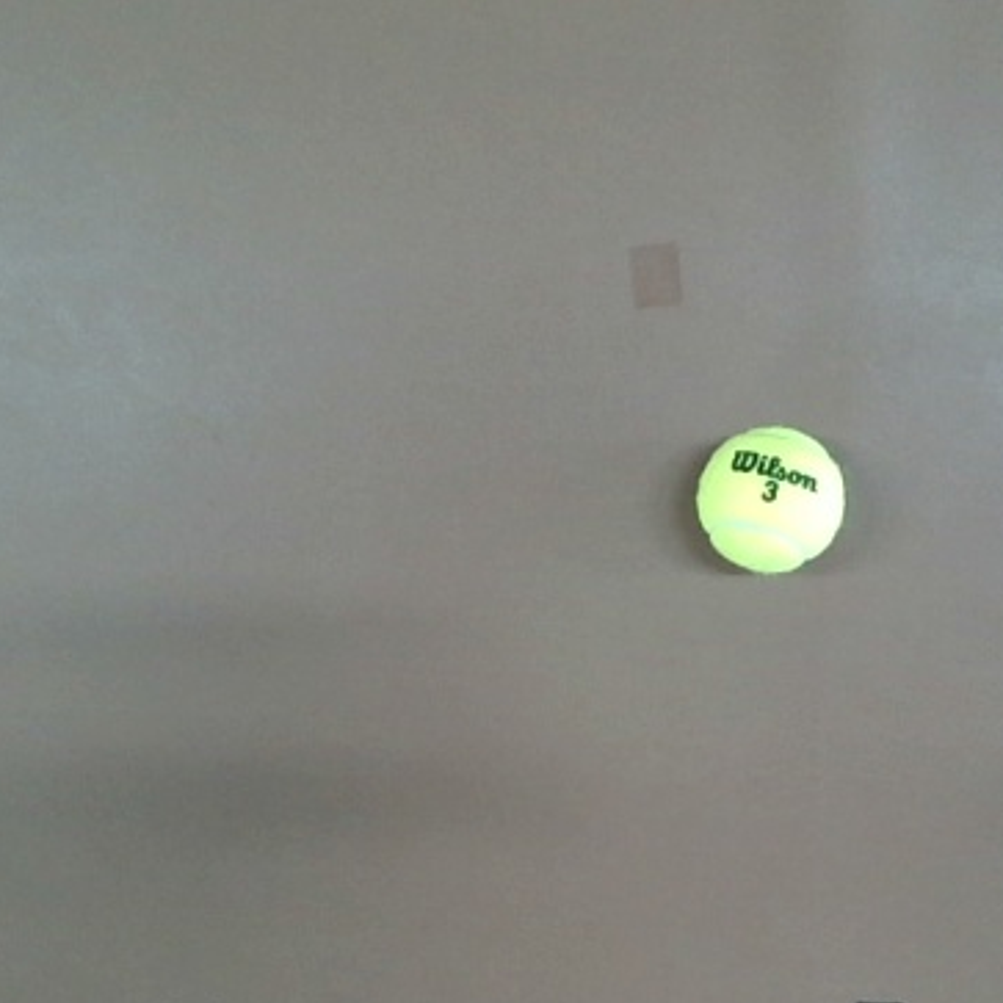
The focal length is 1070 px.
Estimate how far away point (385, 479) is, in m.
0.545
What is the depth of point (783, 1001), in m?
0.585
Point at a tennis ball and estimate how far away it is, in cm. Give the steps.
Location: (772, 484)
Opposite edges: (710, 534), (834, 460)
Size in pixels = √((834 − 710)² + (534 − 460)²) = 144 px
Physical size ≈ 6.6 cm
Depth = focal length × physical size / size in pixels = 1070 × 6.6 / 144 = 49.0 cm
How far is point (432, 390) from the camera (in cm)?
53.8
